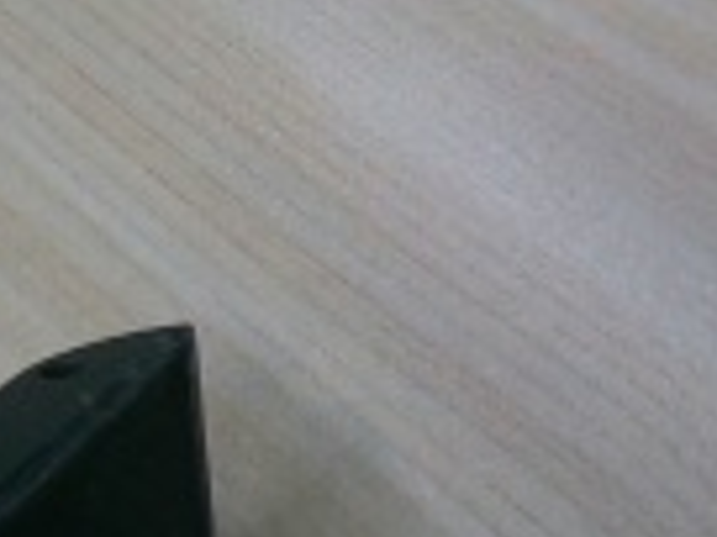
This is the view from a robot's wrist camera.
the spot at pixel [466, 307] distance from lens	0.113 m
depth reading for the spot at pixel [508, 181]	0.118 m
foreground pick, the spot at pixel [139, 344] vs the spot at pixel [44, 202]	The spot at pixel [139, 344]
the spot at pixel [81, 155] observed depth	0.131 m
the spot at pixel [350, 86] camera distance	0.128 m
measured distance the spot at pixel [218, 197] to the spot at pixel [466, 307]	0.029 m
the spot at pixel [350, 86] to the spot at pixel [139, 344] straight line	0.054 m
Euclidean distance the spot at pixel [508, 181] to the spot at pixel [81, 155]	0.046 m
